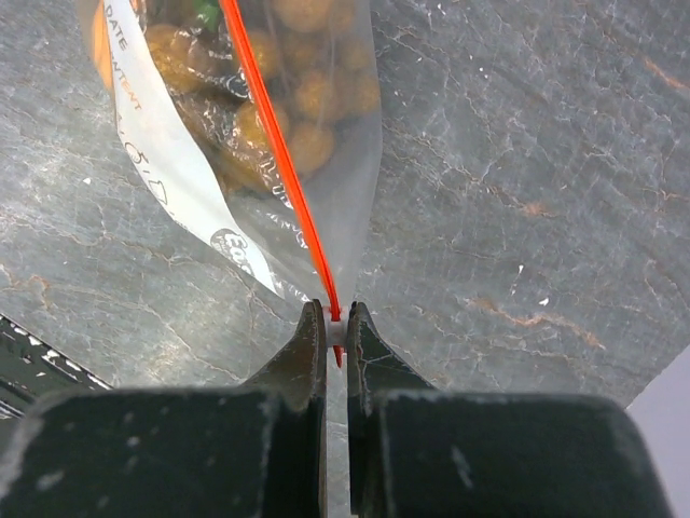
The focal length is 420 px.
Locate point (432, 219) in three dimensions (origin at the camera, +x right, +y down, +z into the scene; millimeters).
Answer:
(79, -36, 376)

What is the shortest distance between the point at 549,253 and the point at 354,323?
1.146 feet

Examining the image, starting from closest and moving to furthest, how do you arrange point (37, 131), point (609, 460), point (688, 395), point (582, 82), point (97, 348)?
1. point (609, 460)
2. point (37, 131)
3. point (97, 348)
4. point (582, 82)
5. point (688, 395)

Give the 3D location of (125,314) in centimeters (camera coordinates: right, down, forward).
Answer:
(-17.9, 4.4, 34.1)

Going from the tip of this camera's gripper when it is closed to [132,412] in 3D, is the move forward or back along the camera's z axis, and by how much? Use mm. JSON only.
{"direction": "back", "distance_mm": 116}

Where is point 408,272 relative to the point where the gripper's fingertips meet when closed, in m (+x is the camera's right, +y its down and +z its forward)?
(0.059, -0.006, 0.233)

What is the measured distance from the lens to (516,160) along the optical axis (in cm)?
37.9

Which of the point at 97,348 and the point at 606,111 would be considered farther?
the point at 606,111

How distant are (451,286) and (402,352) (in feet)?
0.25

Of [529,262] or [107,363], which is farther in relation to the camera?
[529,262]

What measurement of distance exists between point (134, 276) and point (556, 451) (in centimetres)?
35.6

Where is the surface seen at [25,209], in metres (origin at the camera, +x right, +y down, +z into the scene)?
(-0.237, -0.037, 0.309)

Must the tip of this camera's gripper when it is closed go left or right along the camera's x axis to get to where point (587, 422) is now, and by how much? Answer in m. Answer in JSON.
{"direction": "right", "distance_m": 0.021}

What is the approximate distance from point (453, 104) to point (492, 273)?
15.9cm

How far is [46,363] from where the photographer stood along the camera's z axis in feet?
1.10

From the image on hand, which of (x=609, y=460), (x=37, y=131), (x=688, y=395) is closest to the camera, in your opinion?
(x=609, y=460)

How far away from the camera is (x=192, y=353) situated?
0.36 metres

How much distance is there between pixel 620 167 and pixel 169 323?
43.9 centimetres

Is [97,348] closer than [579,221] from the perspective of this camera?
Yes

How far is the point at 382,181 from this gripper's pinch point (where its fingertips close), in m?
0.23

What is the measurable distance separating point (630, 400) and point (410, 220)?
0.35 meters

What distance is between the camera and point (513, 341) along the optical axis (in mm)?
424

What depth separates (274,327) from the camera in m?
0.37

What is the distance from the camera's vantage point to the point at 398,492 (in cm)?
3.2

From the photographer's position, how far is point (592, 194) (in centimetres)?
40.3

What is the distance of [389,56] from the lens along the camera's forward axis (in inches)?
13.23

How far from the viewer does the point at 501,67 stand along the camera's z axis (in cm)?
35.6
